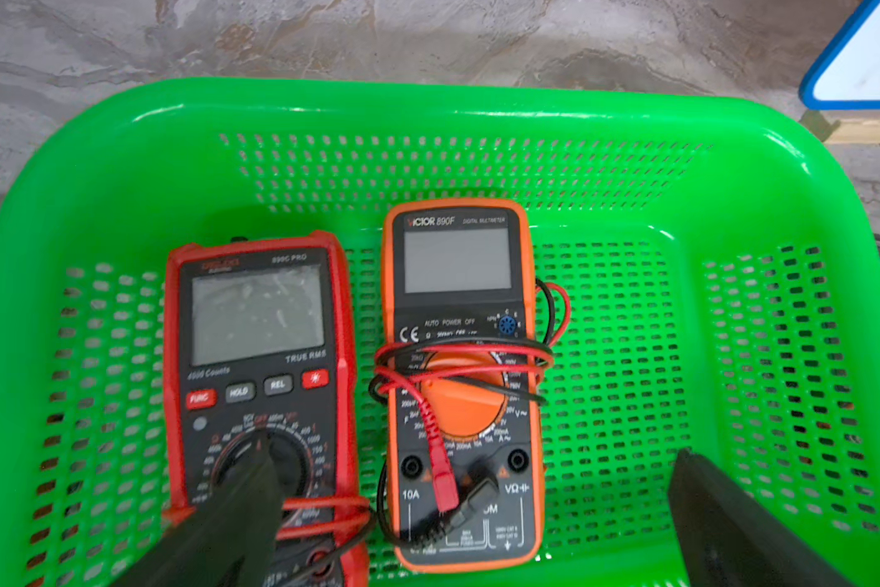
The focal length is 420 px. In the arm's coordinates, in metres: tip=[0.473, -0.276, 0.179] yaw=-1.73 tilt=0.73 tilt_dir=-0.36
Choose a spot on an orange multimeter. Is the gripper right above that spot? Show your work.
Orange multimeter: pixel (460, 373)
Going straight down, the gripper lands at: (436, 411)
Offset right in the picture ≈ 0.011 m
Offset up in the picture ≈ 0.016 m
Picture right, in the arm's axes = (cos(yaw), sin(yaw)) = (cos(-1.73), sin(-1.73)) = (-0.159, -0.987)
Picture up, in the arm's axes = (-sin(yaw), cos(yaw)) = (0.987, -0.159)
Move = offset right × picture right + offset up × picture up = 0.011 × (-0.159, -0.987) + 0.016 × (0.987, -0.159) = (0.014, -0.013) m
Goal = tip + move = (0.473, -0.276) + (0.014, -0.013) = (0.487, -0.289) m
Length of the move = √(0.014² + (-0.013)²) = 0.019 m
Lined up (within 0.02 m)? 0.019 < 0.02, so yes
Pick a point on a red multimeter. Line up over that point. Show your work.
Red multimeter: pixel (259, 347)
Going straight down, the gripper lands at: (436, 411)
Offset right in the picture ≈ -0.078 m
Offset up in the picture ≈ 0.028 m
Picture right, in the arm's axes = (cos(yaw), sin(yaw)) = (cos(-1.73), sin(-1.73)) = (-0.159, -0.987)
Picture up, in the arm's axes = (-sin(yaw), cos(yaw)) = (0.987, -0.159)
Move = offset right × picture right + offset up × picture up = -0.078 × (-0.159, -0.987) + 0.028 × (0.987, -0.159) = (0.040, 0.073) m
Goal = tip + move = (0.473, -0.276) + (0.040, 0.073) = (0.513, -0.203) m
Length of the move = √(0.040² + 0.073²) = 0.083 m
Lined up before the move (within 0.02 m)? 0.083 ≥ 0.02, so no
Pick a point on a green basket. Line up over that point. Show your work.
Green basket: pixel (760, 256)
Going straight down, the gripper lands at: (436, 411)
Offset right in the picture ≈ 0.186 m
Offset up in the picture ≈ 0.074 m
Picture right, in the arm's axes = (cos(yaw), sin(yaw)) = (cos(-1.73), sin(-1.73)) = (-0.159, -0.987)
Picture up, in the arm's axes = (-sin(yaw), cos(yaw)) = (0.987, -0.159)
Move = offset right × picture right + offset up × picture up = 0.186 × (-0.159, -0.987) + 0.074 × (0.987, -0.159) = (0.043, -0.195) m
Goal = tip + move = (0.473, -0.276) + (0.043, -0.195) = (0.516, -0.471) m
Length of the move = √(0.043² + (-0.195)²) = 0.200 m
Lined up before the move (within 0.02 m)? 0.200 ≥ 0.02, so no
